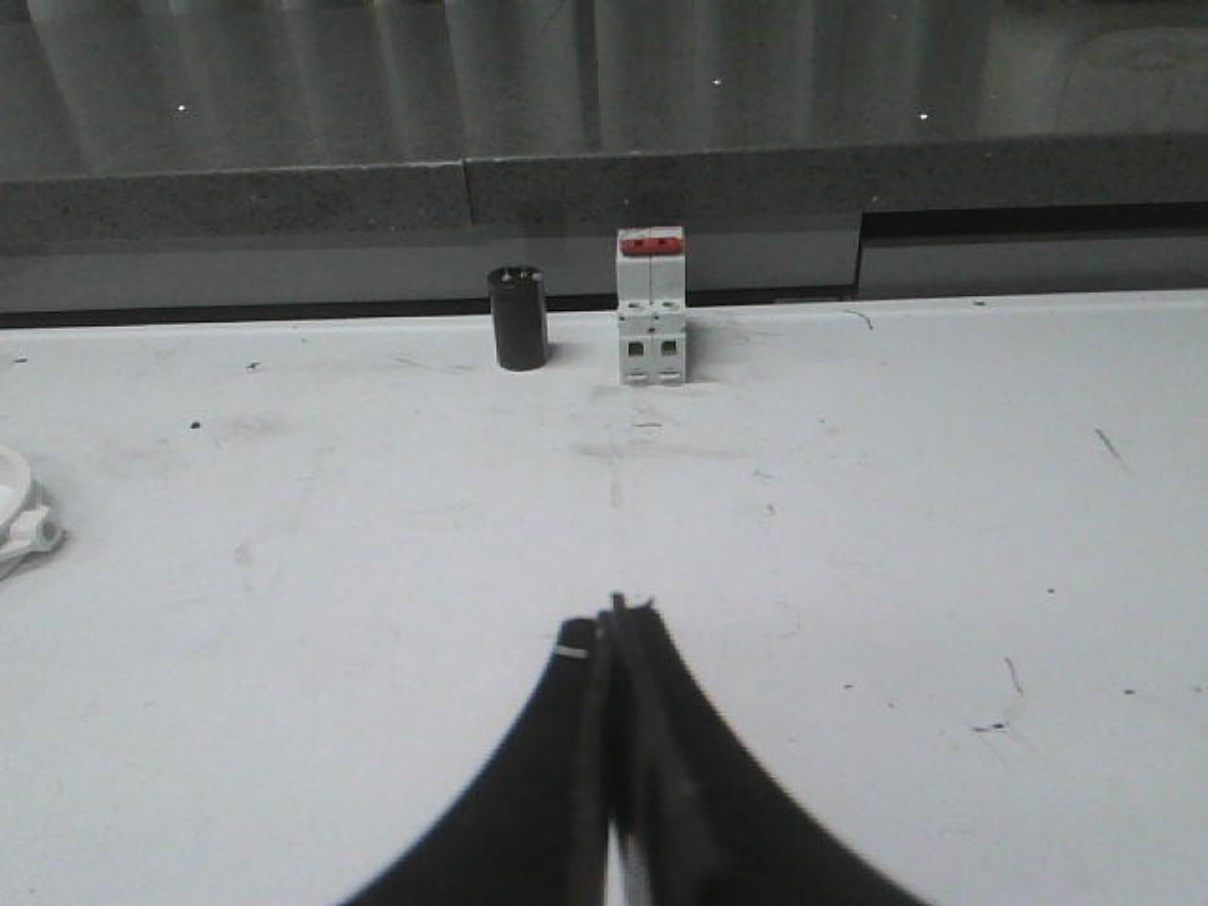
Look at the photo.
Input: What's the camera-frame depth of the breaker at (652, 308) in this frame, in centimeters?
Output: 47.3 cm
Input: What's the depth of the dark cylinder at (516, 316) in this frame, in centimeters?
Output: 50.2 cm
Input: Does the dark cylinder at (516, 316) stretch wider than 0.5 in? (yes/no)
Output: yes
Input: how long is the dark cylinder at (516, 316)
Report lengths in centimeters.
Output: 5.7 cm
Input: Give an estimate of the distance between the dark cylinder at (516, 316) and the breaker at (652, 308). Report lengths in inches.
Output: 3.1 in
